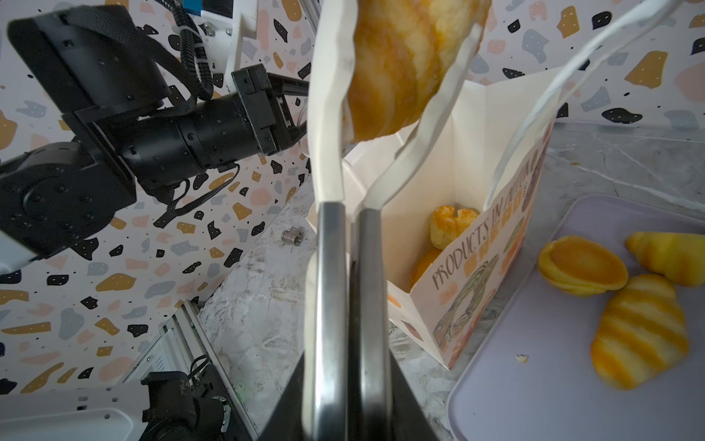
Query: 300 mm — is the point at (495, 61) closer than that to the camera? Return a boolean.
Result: false
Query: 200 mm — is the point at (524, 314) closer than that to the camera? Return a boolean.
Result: false
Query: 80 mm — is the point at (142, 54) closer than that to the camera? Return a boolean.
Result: false
